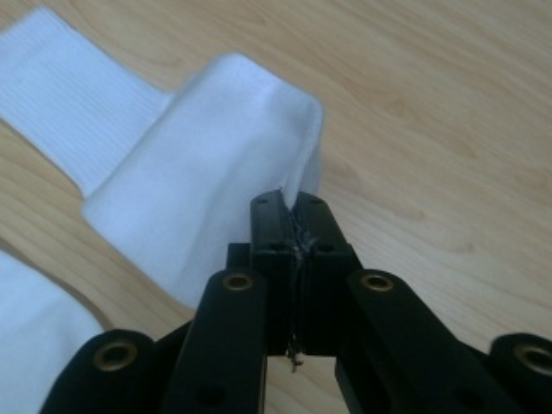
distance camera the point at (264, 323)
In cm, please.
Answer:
6 centimetres
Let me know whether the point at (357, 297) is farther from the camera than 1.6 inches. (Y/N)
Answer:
Y
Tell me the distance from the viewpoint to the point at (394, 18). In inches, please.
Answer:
11 inches
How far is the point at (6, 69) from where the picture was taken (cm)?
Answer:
21 centimetres
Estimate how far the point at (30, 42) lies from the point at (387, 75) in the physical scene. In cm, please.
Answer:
23 centimetres
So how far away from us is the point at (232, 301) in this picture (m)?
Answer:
0.07 metres
